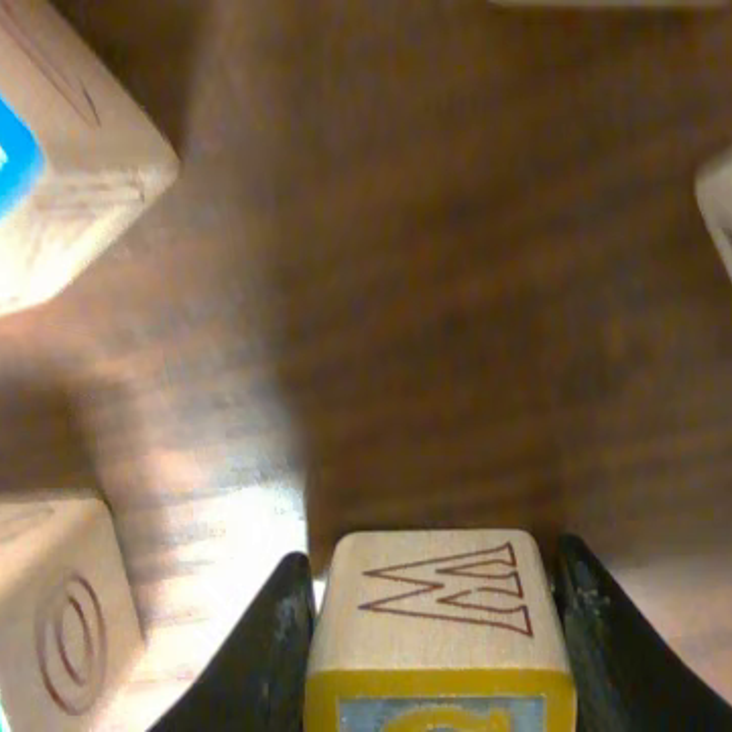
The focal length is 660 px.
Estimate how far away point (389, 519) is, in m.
0.100
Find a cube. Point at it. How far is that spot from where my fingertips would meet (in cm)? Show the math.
Where the fingertips would meet: pixel (413, 605), depth ≈ 9.5 cm
Cube: pixel (436, 657), depth ≈ 7.2 cm
Forward = object depth - fingertip depth = 7.2 - 9.5 = -2.3 cm
Right of the fingertips ≈ 0.3 cm
Down from the fingertips ≈ -0.2 cm
Distance = √(forward² + right² + down²) = √((-2.3)² + 0.3² + (-0.2)²) = 2.3 cm
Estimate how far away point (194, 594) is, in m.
0.106
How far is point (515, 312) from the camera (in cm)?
9.0
